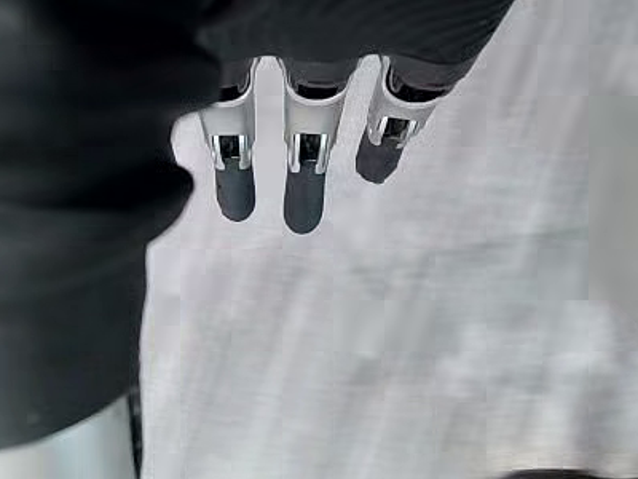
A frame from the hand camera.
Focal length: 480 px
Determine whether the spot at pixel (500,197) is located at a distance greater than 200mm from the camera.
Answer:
yes
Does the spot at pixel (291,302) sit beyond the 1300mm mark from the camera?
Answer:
no
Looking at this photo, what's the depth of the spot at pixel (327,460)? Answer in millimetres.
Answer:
553mm
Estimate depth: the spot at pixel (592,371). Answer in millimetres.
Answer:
497mm
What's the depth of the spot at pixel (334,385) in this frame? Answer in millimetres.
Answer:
561mm
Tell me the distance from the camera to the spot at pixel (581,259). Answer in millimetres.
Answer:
507mm
